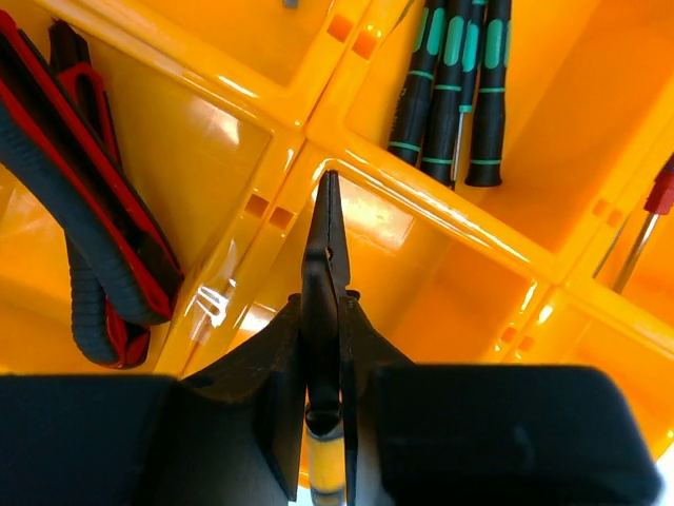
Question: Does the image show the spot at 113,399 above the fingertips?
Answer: no

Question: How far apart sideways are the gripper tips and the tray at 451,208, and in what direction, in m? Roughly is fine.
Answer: right: 0.05 meters

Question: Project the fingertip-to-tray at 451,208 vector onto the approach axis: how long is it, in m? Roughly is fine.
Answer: about 0.03 meters

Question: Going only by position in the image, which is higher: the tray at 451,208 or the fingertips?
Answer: the tray at 451,208

